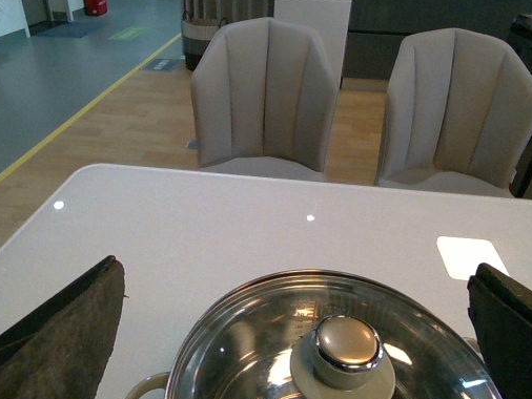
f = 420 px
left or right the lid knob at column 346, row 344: right
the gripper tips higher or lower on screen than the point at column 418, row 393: higher
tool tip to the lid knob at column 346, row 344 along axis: 10.0 centimetres
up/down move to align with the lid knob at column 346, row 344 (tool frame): 14.9 centimetres down
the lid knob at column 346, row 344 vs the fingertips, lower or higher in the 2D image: lower
